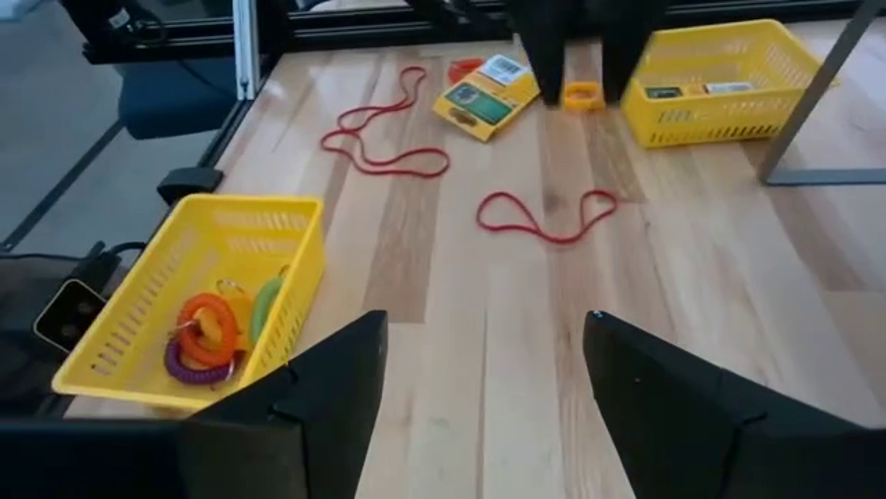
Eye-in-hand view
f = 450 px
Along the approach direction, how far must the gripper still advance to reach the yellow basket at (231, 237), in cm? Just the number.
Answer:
23.5
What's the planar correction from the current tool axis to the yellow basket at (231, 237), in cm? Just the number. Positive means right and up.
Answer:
-17.6, -5.8
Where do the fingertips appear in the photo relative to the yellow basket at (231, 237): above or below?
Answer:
below
